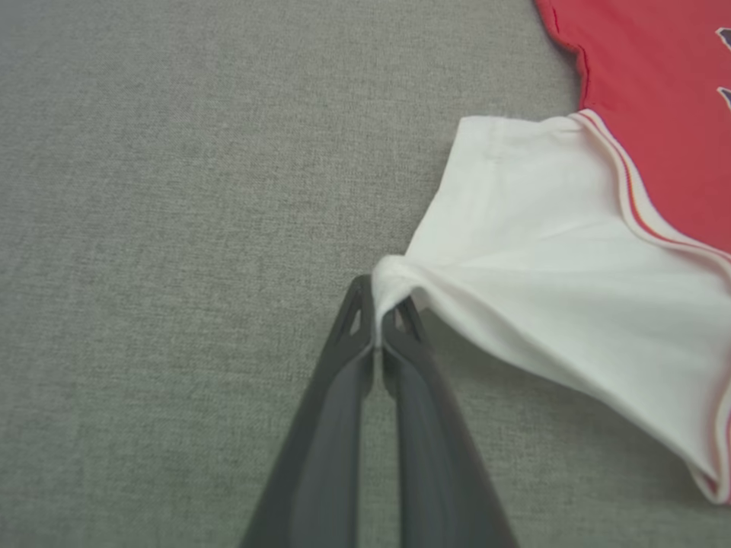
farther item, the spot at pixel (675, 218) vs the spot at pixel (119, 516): the spot at pixel (675, 218)
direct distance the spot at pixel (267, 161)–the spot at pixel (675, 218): 16.7 centimetres
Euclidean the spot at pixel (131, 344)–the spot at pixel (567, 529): 14.7 centimetres
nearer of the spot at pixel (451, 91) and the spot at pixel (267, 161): the spot at pixel (267, 161)
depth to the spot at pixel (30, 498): 10.4 centimetres
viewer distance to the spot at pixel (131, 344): 12.0 centimetres
